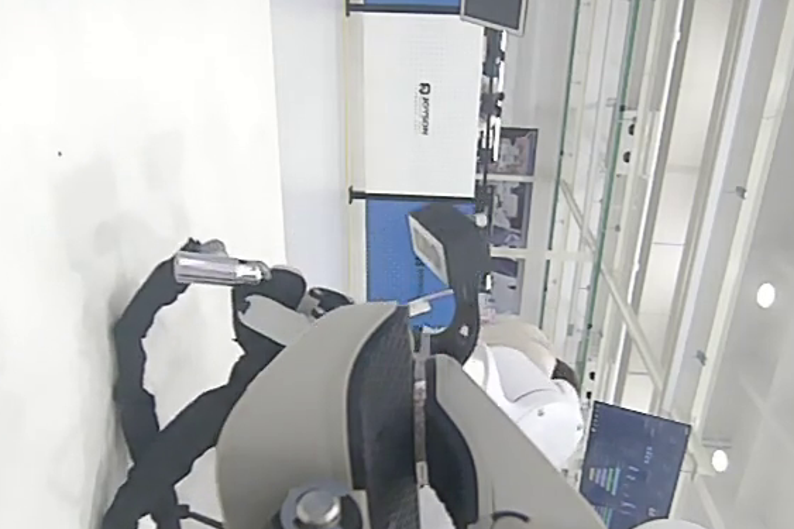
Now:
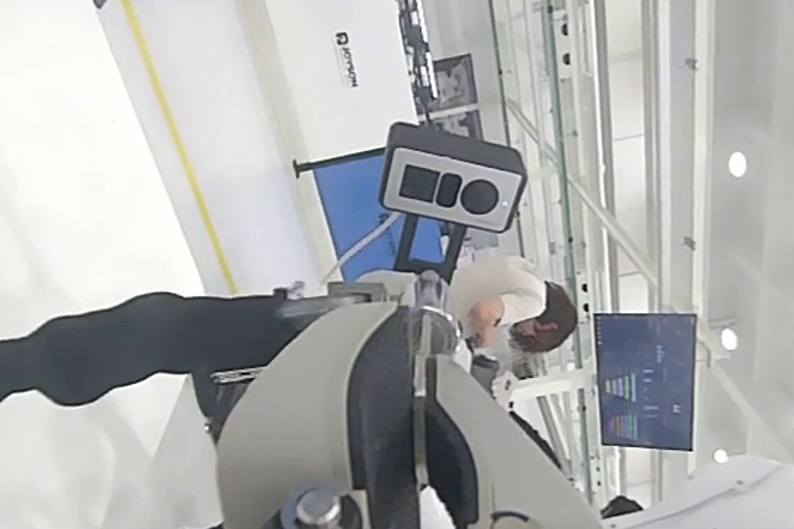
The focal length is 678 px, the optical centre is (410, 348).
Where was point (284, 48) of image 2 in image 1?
[371, 84]
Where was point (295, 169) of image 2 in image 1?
[350, 196]
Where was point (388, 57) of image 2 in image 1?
[462, 116]
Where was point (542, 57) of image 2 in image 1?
[604, 149]
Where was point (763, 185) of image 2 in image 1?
[786, 321]
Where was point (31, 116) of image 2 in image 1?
[213, 124]
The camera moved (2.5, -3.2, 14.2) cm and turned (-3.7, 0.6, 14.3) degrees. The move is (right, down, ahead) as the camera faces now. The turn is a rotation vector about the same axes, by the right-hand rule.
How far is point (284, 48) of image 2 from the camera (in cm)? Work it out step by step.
In image 1: (371, 84)
Lens distortion: small
Corrected for the turn = (371, 84) rotated by (3.7, -0.6, -14.3) degrees = (291, 52)
Parallax in x = 291 - 284 = 7 px, too small to triangulate
Depth by eye ~ 408.2 cm
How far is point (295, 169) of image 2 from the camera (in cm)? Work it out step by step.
In image 1: (350, 196)
Lens distortion: small
Corrected for the turn = (350, 196) rotated by (3.7, -0.6, -14.3) degrees = (300, 170)
Parallax in x = 300 - 295 = 5 px, too small to triangulate
Depth by eye ~ 434.3 cm
